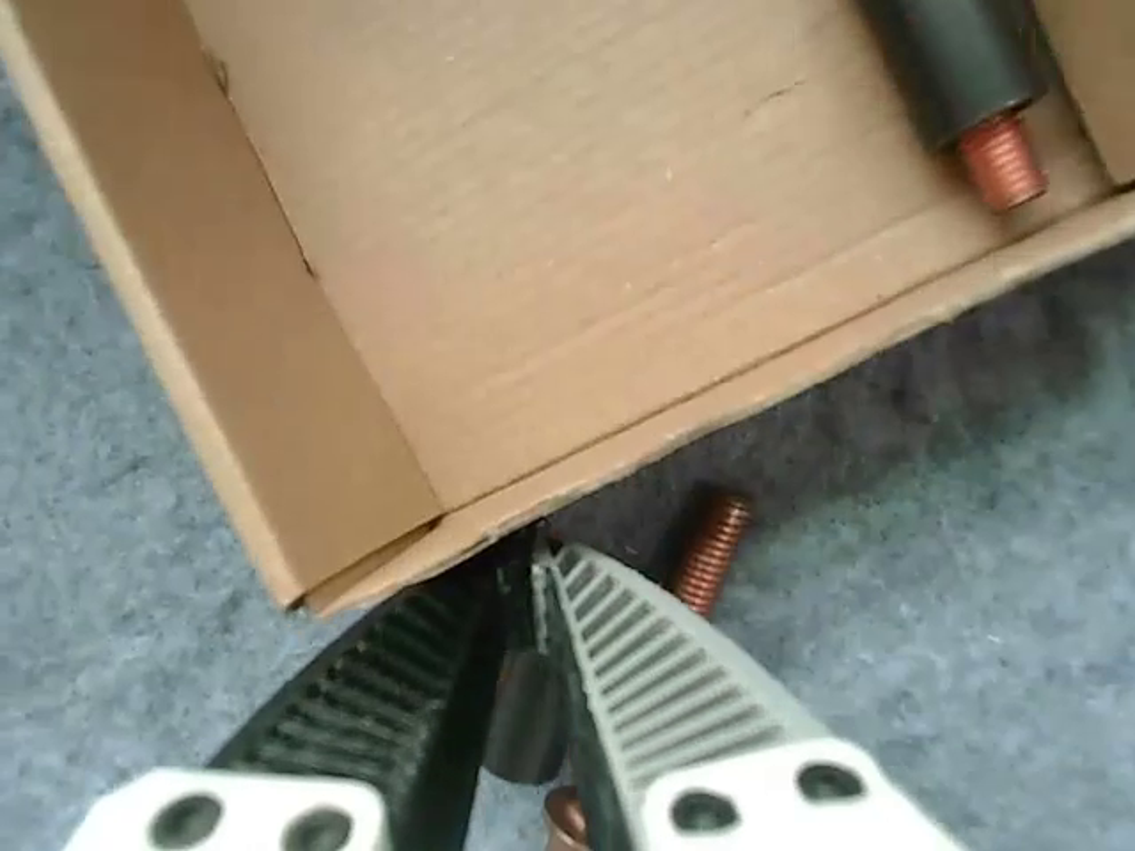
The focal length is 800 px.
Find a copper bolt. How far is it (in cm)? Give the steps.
Pixel: (1006, 176)
Edge pixels: (984, 123), (1019, 203)
Size in the image = √((1019 − 984)² + (203 − 123)²) = 87 px
Physical size ≈ 1.3 cm
Distance = focal length × physical size ÷ size in the image = 800 × 1.3 ÷ 87 = 12.0 cm
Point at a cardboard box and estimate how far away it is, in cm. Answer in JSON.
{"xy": [451, 257], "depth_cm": 14.9}
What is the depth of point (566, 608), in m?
0.109
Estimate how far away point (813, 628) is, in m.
0.144
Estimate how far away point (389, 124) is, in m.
0.149
